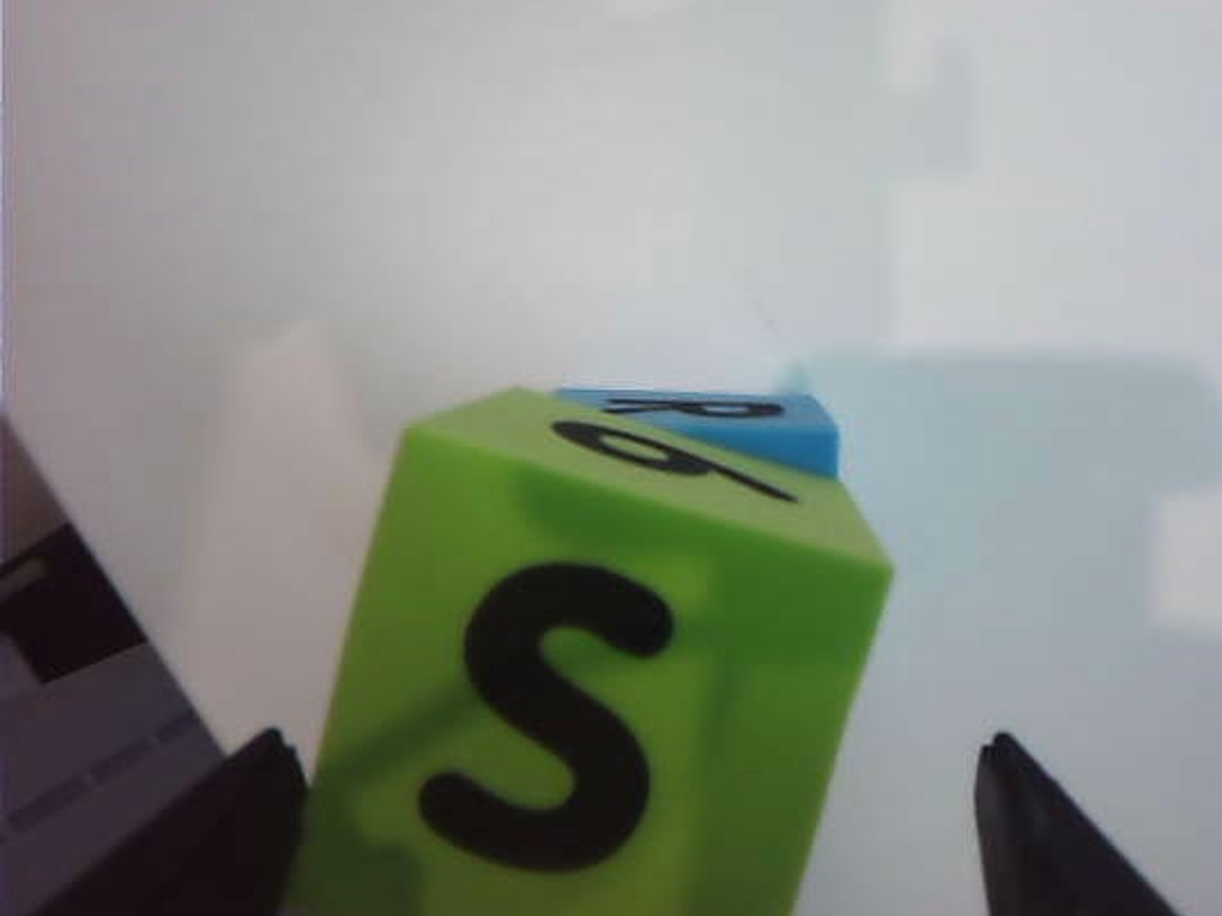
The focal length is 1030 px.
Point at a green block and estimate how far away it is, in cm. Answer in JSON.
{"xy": [613, 624], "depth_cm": 10.3}
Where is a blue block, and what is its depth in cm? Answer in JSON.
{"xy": [787, 429], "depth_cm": 16.2}
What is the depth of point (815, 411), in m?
0.185
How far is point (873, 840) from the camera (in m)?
0.211
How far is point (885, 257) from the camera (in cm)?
20.0
